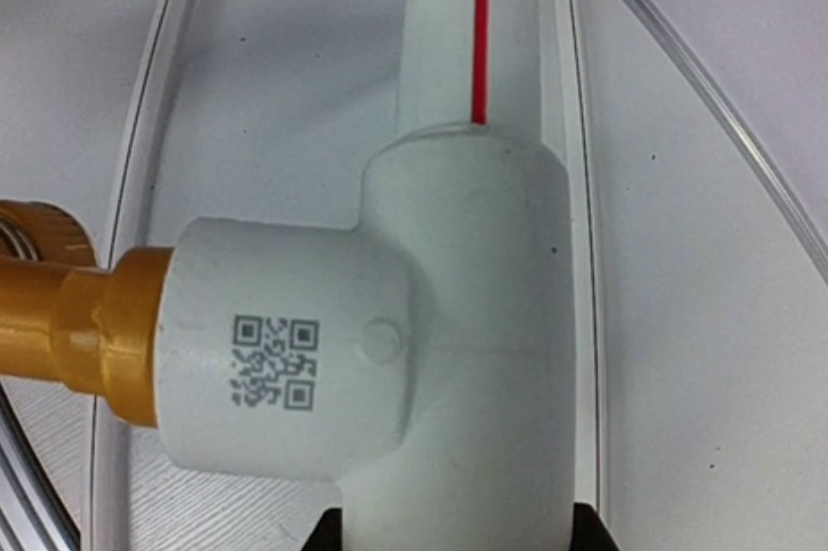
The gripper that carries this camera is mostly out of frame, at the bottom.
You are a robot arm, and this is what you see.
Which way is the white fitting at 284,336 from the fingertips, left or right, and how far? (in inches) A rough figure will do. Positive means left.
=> 1
